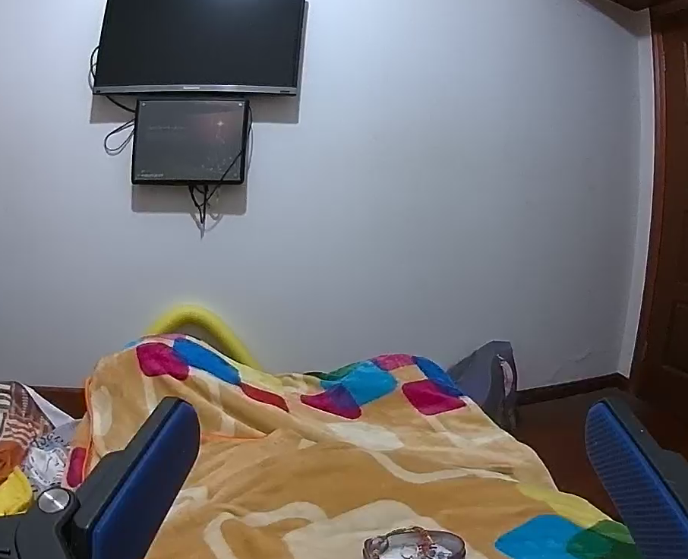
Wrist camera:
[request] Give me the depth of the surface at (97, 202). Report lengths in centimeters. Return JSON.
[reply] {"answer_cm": 148.3}
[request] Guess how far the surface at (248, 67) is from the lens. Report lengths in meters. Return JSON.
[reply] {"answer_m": 1.448}
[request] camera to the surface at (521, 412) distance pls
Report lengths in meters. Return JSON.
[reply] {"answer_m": 1.966}
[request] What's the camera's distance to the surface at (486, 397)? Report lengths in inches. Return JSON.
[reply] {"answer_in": 63.6}
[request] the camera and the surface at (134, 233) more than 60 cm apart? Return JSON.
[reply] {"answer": true}
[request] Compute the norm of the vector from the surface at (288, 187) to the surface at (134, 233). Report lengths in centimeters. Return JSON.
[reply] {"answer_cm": 58.3}
